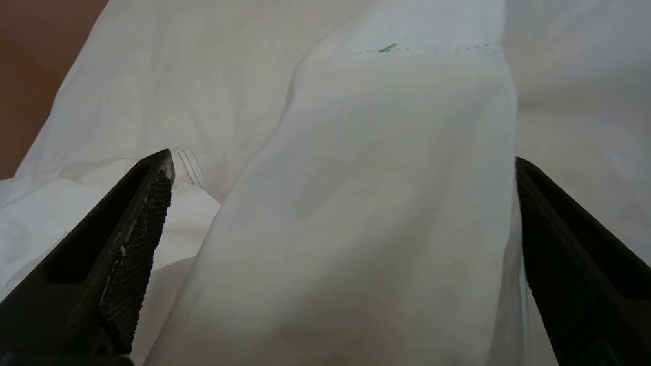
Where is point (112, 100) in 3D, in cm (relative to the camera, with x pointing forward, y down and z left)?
(68.8, -14.1, 36.2)

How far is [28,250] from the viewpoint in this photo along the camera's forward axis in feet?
0.939

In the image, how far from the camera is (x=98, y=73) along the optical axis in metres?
0.821

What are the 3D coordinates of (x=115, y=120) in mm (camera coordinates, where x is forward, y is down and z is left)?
(635, -98, 330)

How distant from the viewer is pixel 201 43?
0.644m

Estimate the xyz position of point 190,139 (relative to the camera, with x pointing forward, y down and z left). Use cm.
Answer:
(49.2, -5.3, 16.2)

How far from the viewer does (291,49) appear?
49.4 centimetres

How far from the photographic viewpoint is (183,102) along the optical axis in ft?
1.821

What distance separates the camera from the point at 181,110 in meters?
0.542

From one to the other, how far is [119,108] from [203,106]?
0.220m

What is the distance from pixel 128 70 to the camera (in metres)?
0.740

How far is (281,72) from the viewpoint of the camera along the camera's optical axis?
47.8 cm

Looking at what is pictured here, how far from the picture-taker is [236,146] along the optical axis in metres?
0.441
